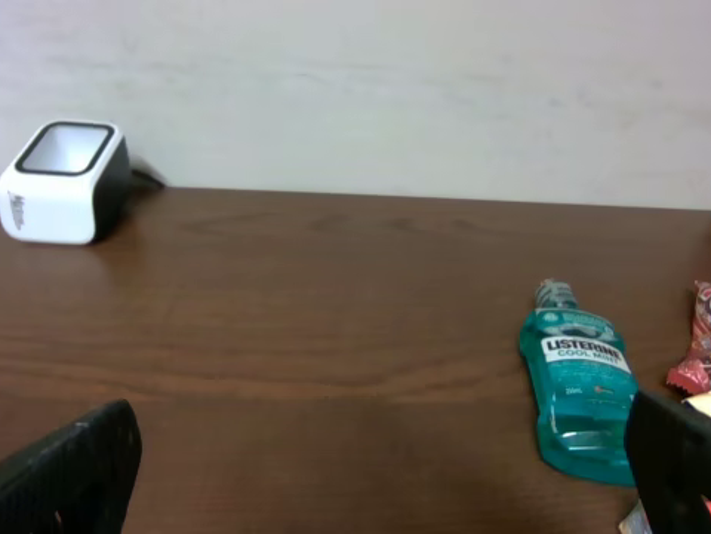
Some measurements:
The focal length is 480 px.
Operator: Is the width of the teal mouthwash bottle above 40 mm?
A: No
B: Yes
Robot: B
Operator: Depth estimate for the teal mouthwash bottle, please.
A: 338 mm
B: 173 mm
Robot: A
